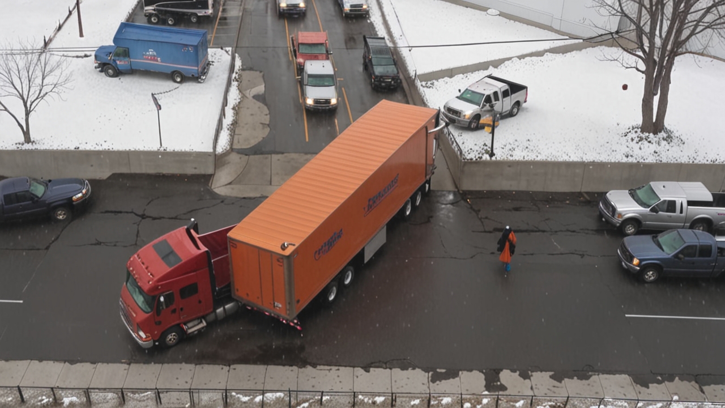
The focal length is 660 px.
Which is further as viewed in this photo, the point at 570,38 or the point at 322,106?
the point at 570,38

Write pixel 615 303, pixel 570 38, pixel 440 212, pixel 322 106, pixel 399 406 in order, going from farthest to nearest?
pixel 570 38, pixel 322 106, pixel 440 212, pixel 615 303, pixel 399 406

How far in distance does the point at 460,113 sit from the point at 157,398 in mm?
18291

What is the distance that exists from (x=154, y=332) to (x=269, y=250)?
379 centimetres

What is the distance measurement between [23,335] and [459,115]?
752 inches

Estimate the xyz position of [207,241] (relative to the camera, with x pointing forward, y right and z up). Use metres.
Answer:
(18.11, -4.30, -1.02)

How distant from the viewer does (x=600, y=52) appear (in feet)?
125

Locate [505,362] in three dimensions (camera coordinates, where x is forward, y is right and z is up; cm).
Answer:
(1745, 381, -421)

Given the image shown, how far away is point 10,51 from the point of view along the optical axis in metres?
34.7

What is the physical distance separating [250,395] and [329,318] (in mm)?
3427

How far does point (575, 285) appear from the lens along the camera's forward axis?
20.6 meters

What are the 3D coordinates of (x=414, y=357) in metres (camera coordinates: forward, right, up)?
(17.47, 1.40, -4.10)

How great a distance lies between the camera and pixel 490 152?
88.3ft

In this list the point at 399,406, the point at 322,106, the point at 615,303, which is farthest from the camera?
the point at 322,106

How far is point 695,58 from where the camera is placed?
37.5 m

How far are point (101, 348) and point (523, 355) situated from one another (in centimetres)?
1130

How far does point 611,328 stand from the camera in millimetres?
18828

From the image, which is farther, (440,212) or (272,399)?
(440,212)

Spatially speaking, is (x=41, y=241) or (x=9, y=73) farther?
(x=9, y=73)

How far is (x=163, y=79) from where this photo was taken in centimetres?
3334

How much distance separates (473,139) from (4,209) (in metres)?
18.4

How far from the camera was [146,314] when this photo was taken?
16469 millimetres

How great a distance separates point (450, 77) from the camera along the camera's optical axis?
34.9 m
